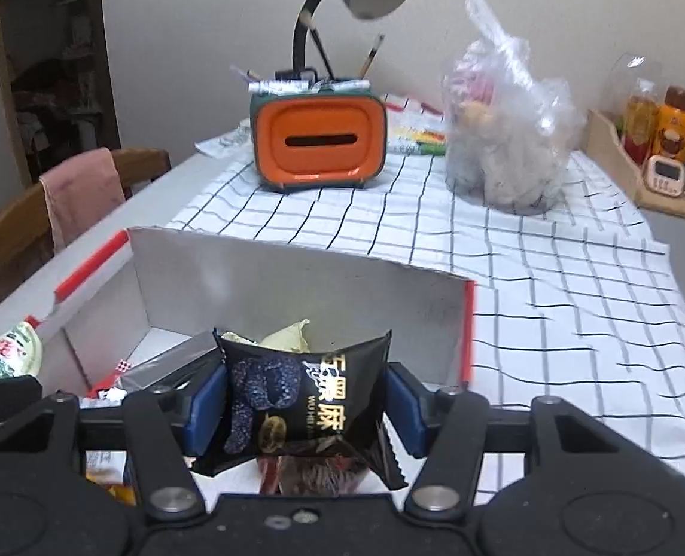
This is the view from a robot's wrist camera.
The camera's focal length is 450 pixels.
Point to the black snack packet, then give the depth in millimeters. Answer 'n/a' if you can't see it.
x=304, y=402, 123 millimetres
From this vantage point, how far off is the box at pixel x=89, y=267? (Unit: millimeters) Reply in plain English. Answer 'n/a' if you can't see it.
296 millimetres from the camera.
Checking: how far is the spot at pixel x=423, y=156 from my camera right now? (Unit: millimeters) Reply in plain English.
It's 765 millimetres away.
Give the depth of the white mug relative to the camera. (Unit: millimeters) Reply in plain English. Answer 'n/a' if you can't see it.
n/a
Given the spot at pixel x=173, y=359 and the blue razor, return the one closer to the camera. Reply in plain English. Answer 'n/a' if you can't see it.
n/a
